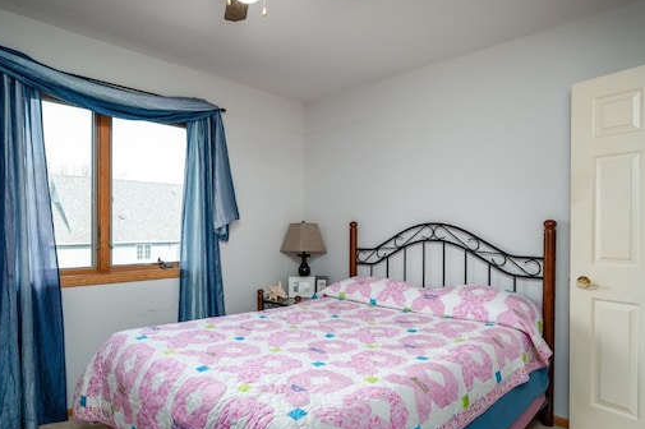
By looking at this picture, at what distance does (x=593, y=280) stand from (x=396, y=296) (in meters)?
1.18

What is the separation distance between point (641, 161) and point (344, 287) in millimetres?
2024

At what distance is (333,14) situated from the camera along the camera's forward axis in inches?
96.0

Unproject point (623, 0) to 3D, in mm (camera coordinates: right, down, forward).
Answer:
(1733, -1225, 2334)

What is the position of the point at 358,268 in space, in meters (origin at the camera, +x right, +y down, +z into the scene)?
(0.33, 0.52, 3.61)

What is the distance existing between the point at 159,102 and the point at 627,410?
11.8ft

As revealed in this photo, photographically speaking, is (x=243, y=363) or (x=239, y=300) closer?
(x=243, y=363)

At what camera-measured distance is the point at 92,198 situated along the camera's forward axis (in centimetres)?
275

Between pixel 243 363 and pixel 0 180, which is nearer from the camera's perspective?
pixel 243 363

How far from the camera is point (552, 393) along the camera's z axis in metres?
2.44

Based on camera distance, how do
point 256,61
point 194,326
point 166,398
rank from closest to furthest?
point 166,398
point 194,326
point 256,61

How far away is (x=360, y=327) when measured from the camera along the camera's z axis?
7.31 feet

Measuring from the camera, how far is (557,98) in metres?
2.59

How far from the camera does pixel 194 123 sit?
3.20 metres

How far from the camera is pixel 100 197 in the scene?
2.75 meters

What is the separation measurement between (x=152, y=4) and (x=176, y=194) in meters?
1.41

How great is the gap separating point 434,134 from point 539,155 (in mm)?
795

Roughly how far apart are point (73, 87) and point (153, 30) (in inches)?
25.9

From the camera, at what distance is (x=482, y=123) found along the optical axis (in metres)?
2.91

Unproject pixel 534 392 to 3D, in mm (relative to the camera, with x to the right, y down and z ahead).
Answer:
(1227, 1038, 2198)

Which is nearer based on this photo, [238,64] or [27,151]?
[27,151]

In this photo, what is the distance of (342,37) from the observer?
8.97ft

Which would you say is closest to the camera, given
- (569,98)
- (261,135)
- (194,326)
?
(194,326)
